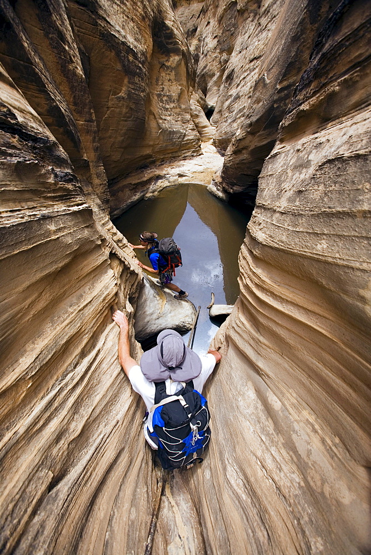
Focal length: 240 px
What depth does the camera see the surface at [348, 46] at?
1.42 m
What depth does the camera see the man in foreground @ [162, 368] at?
1.41 m
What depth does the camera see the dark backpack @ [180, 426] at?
1.32 m
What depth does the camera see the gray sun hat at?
1.39 m
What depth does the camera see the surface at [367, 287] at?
1.10 m
